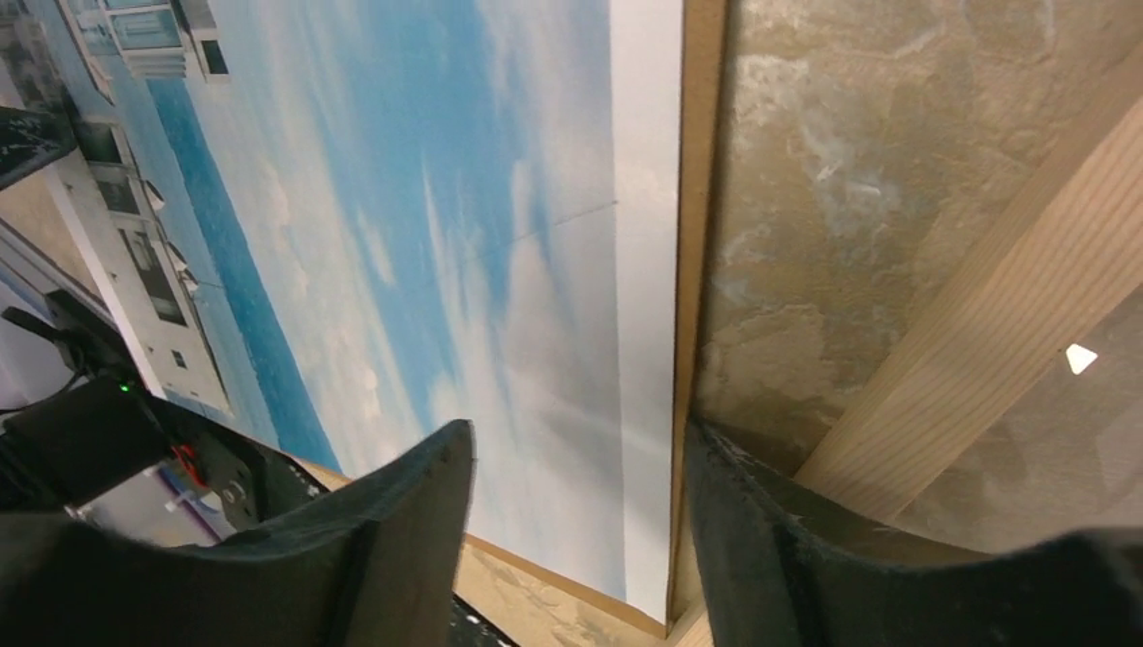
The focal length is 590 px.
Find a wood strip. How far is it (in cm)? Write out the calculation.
Location: (1049, 270)
Endpoints: (964, 260), (1069, 343)
Size in the image = sqrt((1069 - 964)^2 + (343 - 260)^2) = 134 px
True size ≈ 2.2 cm
Distance = focal length * true size / size in the image = 590 * 2.2 / 134 = 9.7 cm
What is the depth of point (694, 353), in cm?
13.9
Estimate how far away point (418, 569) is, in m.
0.10
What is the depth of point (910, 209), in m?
0.10
